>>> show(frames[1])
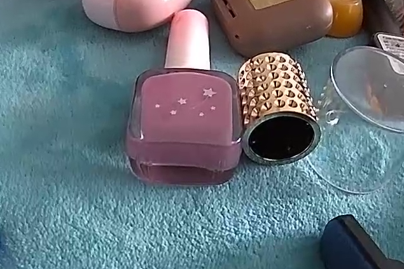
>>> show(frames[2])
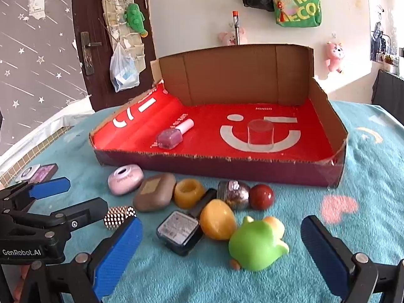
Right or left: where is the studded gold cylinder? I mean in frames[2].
left
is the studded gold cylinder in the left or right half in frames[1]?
right
